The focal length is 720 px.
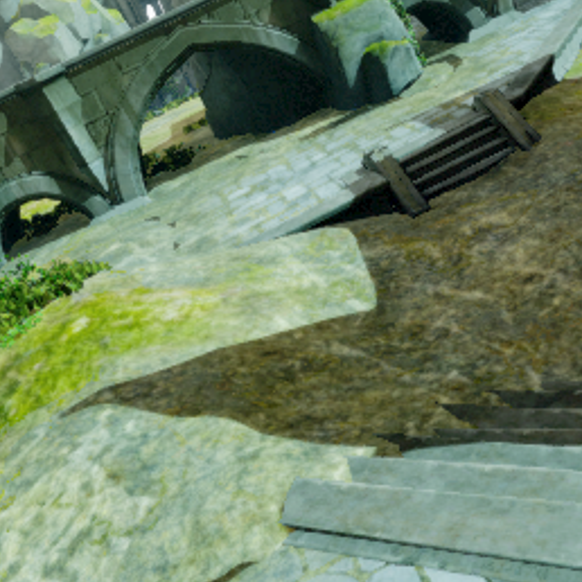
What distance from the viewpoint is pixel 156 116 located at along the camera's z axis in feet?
143

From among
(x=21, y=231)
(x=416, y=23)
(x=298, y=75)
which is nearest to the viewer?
(x=298, y=75)

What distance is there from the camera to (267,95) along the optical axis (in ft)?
81.8

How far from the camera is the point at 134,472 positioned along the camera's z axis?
29.3ft

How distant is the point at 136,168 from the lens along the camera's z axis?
953 inches

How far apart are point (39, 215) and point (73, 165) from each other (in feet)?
16.9

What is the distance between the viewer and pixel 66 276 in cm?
1440

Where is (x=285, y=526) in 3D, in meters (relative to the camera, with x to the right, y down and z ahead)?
(-0.03, 2.39, 7.55)

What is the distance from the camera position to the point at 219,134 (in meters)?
28.2

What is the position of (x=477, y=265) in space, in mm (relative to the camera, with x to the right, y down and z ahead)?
(3323, -481, 12514)

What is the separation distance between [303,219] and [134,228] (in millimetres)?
7240

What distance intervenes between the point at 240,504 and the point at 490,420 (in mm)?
3009

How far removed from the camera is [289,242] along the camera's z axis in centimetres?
1508

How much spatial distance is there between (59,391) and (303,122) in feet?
50.8

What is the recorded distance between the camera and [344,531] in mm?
7074

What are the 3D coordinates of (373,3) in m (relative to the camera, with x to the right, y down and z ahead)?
(2.68, -9.22, 22.45)

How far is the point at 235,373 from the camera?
10511 millimetres

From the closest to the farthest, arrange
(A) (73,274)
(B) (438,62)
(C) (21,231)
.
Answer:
(A) (73,274)
(B) (438,62)
(C) (21,231)

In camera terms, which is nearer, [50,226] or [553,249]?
[553,249]

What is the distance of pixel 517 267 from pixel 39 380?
791 cm

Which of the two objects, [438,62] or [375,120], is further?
[438,62]

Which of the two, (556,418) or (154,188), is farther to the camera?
(154,188)

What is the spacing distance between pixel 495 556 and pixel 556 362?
402 centimetres
